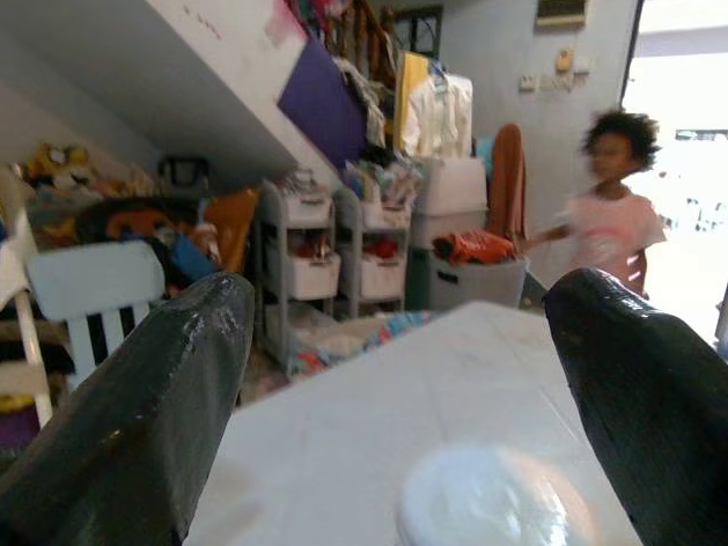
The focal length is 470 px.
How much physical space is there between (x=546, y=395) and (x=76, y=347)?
1236mm

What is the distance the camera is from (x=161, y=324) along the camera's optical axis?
0.072 metres

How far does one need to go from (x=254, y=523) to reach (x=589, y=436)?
0.796 feet

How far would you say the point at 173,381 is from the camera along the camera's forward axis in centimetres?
6.2

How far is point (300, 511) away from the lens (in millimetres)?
283

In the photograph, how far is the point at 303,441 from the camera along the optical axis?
1.146 feet

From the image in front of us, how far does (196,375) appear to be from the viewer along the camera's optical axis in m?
0.069

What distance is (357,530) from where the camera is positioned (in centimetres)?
27.1

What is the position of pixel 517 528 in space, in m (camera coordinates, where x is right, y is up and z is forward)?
(0.091, -0.150, 0.275)

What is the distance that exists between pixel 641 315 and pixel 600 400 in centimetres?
1.7

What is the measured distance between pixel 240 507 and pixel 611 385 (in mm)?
266

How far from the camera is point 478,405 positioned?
0.411 m

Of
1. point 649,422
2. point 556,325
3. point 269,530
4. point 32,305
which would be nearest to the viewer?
point 649,422

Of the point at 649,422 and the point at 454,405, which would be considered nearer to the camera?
the point at 649,422

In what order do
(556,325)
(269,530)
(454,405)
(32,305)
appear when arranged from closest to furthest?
1. (556,325)
2. (269,530)
3. (454,405)
4. (32,305)

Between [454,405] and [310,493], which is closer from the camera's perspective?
[310,493]

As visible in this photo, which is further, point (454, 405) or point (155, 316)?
point (454, 405)

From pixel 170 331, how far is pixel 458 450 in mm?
319

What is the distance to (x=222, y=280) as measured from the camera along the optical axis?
0.300ft

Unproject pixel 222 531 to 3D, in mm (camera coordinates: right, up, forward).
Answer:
(-80, -147, 266)

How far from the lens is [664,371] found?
0.067 meters

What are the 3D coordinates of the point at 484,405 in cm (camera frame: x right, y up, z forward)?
(10.6, -11.6, 41.1)

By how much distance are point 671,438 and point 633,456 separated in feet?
0.034
